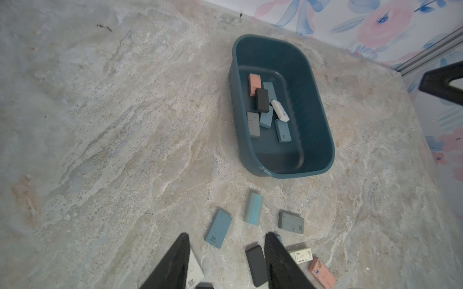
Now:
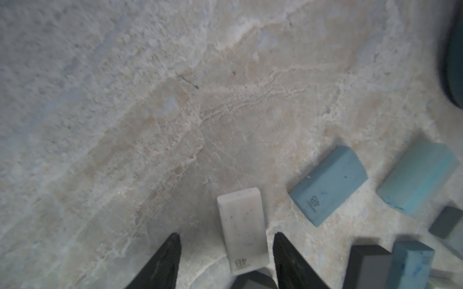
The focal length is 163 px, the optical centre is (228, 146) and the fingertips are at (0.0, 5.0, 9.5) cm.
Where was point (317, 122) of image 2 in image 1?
[205, 205]
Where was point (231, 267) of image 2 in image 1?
[187, 287]
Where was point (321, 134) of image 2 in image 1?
[209, 208]
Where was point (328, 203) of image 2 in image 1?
[219, 236]
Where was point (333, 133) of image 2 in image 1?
[213, 206]
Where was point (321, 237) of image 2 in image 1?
[228, 253]
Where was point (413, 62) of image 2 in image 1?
[233, 167]
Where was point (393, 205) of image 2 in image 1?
[255, 223]
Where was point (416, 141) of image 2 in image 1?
[250, 192]
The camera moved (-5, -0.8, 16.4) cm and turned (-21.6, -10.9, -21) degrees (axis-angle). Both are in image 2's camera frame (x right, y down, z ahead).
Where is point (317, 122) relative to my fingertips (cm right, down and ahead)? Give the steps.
Match in image 1: (205, 205)
Lens distortion: small
Corrected for the turn = (205, 205) rotated by (21.6, 10.9, 21) degrees = (229, 136)
Parallax in x = 229 − 317 = -88 px
Pixels from centre = 229 − 228 = 1 px
Depth = (focal length × move right − pixels from centre × move ahead) / parallax = (163 × (-5) − 1 × 16.4) / (-88) = (-815 − 16.4) / (-88) = -831.4 / (-88) = 9.4 cm
Right of the camera = (x − centre x) × depth / focal length = (317 − 228) × 9.4 / 163 = 5.1 cm
Down from the camera = (y − centre y) × depth / focal length = (122 − 146) × 9.4 / 163 = -1.4 cm
From the fingertips = (right, down, depth) − fingertips = (5.1, -1.4, 9.4) − (0.0, 5.0, 9.5) = (5.1, -6.4, -0.1) cm
Is that point where the fingertips would close? no
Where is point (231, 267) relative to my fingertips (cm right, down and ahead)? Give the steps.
Match in image 1: (187, 287)
Lens distortion: small, but non-square pixels can throw off triangulation
Depth by eye ≈ 9.5 cm
Right of the camera ≈ 0.2 cm
Down from the camera ≈ 6.6 cm
From the fingertips = (right, down, depth) − fingertips = (0.2, 6.6, 9.5) − (0.0, 5.0, 9.5) = (0.2, 1.6, 0.0) cm
Is that point where the fingertips would close? maybe
